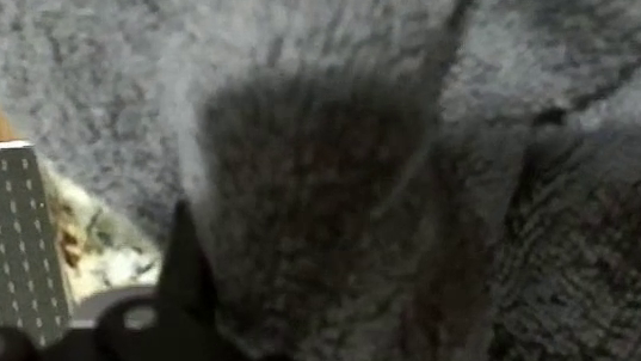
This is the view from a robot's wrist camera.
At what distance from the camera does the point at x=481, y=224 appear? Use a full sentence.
The distance between the lens and the point at x=481, y=224 is 0.155 m.
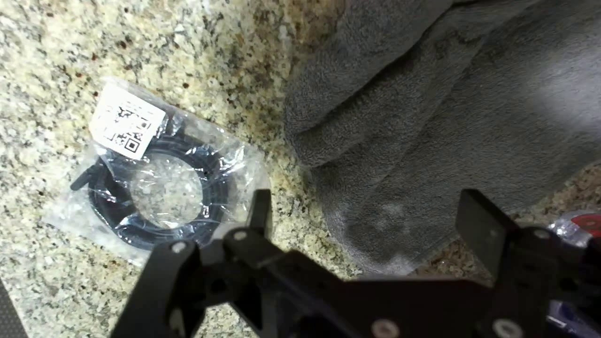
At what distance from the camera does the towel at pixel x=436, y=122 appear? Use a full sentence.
The distance between the lens and the towel at pixel x=436, y=122 is 0.323 m.
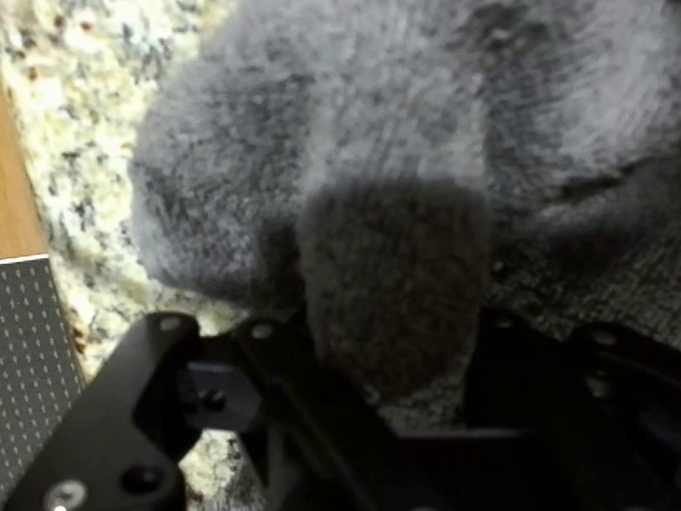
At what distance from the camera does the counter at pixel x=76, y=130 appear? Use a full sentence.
The distance between the lens and the counter at pixel x=76, y=130 is 0.152 m.
